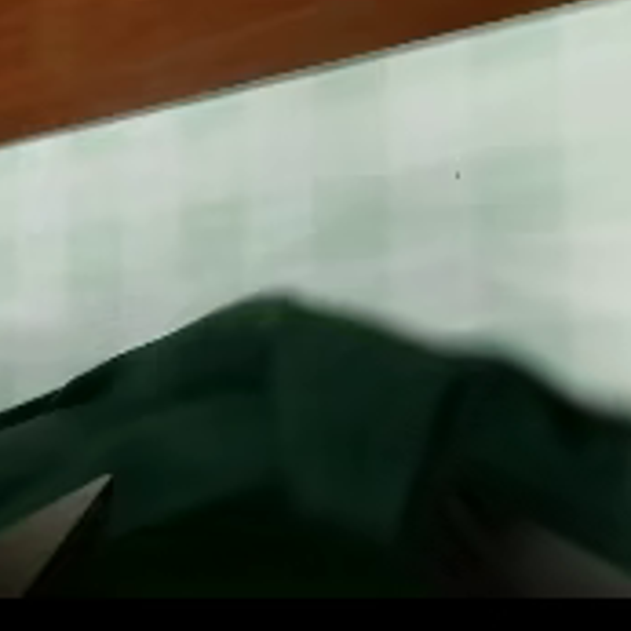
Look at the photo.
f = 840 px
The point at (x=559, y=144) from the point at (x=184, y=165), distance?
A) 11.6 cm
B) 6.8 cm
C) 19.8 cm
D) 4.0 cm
C

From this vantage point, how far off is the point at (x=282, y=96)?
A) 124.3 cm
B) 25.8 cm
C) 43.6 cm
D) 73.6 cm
C

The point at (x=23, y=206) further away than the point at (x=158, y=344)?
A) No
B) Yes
B

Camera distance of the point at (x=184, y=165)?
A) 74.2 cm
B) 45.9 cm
B

